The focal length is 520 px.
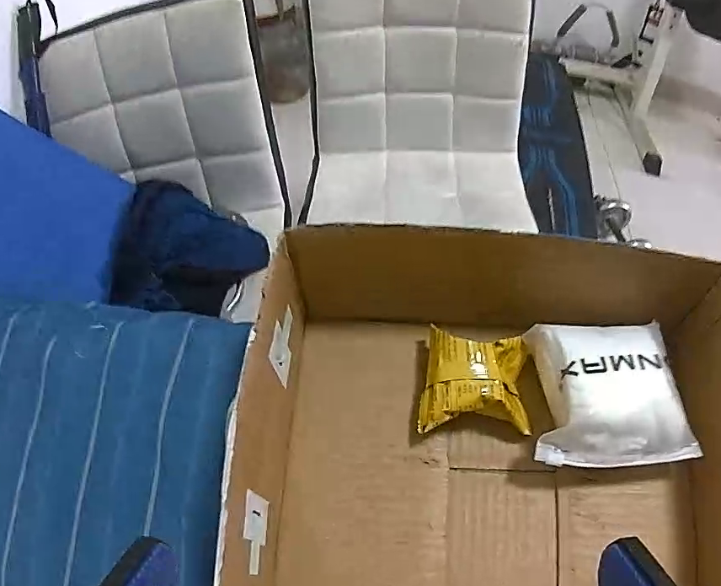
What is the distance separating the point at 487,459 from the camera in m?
0.345

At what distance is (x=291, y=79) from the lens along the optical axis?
1812 millimetres

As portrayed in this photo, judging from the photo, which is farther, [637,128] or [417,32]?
[637,128]

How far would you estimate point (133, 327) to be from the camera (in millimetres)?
422

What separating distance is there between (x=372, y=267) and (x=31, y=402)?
311 millimetres

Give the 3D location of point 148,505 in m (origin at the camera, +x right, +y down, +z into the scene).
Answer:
(-0.159, 0.150, 0.336)

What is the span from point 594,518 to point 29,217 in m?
0.752

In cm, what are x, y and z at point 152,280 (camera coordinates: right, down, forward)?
(-32.0, -2.9, 75.5)

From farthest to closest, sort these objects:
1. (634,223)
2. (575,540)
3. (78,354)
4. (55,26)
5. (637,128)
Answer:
(637,128)
(634,223)
(55,26)
(78,354)
(575,540)

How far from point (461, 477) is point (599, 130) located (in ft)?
5.690

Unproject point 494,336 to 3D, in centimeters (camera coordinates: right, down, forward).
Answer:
(10.6, 3.2, 39.8)

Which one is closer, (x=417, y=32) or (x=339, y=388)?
(x=339, y=388)

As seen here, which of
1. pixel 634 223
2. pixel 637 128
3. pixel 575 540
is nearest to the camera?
pixel 575 540

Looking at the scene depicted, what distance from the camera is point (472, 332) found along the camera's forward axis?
0.402 m

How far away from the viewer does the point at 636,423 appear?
0.299 m

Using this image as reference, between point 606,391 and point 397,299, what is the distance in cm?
16.5

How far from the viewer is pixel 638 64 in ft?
5.449

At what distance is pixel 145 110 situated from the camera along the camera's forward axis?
761mm

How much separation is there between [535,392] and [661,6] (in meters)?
1.693

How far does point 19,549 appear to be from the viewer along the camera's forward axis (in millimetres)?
307

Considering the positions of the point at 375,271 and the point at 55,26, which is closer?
the point at 375,271

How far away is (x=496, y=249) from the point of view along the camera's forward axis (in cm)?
33.6

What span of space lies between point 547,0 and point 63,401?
1905 mm
